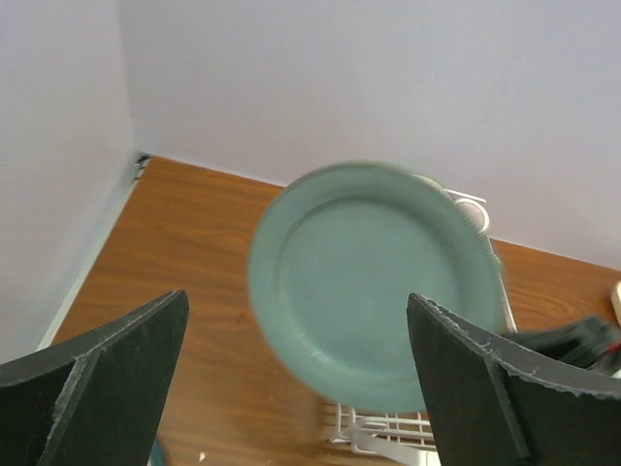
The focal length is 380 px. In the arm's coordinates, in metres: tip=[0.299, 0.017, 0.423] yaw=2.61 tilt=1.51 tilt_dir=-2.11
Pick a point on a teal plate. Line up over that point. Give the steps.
Teal plate: at (356, 237)
Going straight down, the gripper lands at: (224, 457)
Error right in the picture ≈ 0.069 m
Error up in the picture ≈ 0.121 m
Picture right, in the arm's axes = (cos(yaw), sin(yaw)) = (cos(2.61), sin(2.61)) = (-0.862, 0.507)
Picture up, in the arm's axes = (-sin(yaw), cos(yaw)) = (-0.507, -0.862)
Move = error right · picture right + error up · picture up = 0.069 · (-0.862, 0.507) + 0.121 · (-0.507, -0.862) = (-0.121, -0.069) m
New position = tip + move = (0.299, 0.017) + (-0.121, -0.069) = (0.178, -0.052) m
Distance to move = √((-0.121)² + (-0.069)²) = 0.139 m
Lined up to begin with (within 0.02 m)? 0.139 ≥ 0.02, so no
